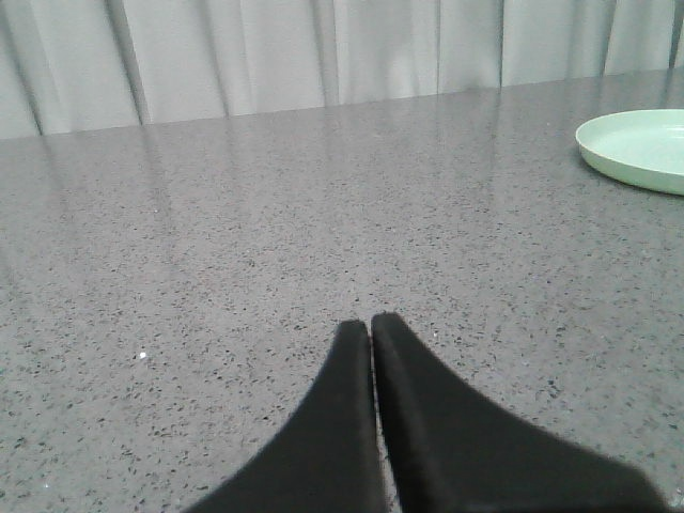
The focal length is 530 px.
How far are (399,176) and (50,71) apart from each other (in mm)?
490

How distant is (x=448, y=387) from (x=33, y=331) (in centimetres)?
28.8

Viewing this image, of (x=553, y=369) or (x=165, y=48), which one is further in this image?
(x=165, y=48)

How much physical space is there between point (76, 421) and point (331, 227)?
21.2 centimetres

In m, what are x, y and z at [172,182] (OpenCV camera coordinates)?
(-0.153, -0.048, 0.512)

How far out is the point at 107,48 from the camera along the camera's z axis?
2.208ft

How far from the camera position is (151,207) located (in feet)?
1.492

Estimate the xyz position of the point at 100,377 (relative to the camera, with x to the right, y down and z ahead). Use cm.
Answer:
(-11.2, 7.2, 25.9)

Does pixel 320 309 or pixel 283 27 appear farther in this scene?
pixel 283 27

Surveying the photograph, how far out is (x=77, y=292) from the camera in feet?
1.100

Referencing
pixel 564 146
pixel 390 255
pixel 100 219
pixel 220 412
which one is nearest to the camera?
pixel 220 412

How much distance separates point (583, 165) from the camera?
46.0 centimetres

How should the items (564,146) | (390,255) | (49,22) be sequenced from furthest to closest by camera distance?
1. (49,22)
2. (564,146)
3. (390,255)

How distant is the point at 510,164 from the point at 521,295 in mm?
216

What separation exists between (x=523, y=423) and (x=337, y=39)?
0.685m

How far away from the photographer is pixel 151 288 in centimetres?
33.2

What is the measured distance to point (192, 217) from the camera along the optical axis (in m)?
0.430

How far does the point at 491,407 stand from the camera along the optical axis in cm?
7.5

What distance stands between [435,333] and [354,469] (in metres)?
0.217

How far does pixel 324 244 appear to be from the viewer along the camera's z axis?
0.367 m

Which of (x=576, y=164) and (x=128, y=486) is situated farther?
(x=576, y=164)

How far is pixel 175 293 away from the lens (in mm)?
324

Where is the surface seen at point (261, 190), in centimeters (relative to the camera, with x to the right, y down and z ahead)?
(-6.2, -3.6, 47.1)
